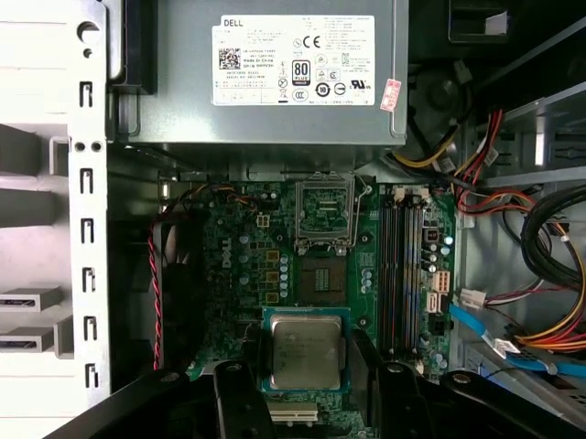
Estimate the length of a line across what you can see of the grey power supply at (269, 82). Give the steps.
Real span ≈ 11.9 cm
Opposite edges: (158, 82), (405, 84)
Span in the image = √((405 − 158)² + (84 − 82)²) = 247 px
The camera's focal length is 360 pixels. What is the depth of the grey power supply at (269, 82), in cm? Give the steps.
Depth = focal length × real span / span in the image = 360 × 11.9 / 247 = 17.3 cm
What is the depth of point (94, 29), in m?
0.158
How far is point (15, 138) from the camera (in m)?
0.298
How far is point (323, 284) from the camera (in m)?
0.320
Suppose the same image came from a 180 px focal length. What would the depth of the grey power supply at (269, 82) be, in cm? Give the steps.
Depth = focal length × real span / span in the image = 180 × 11.9 / 247 = 8.7 cm
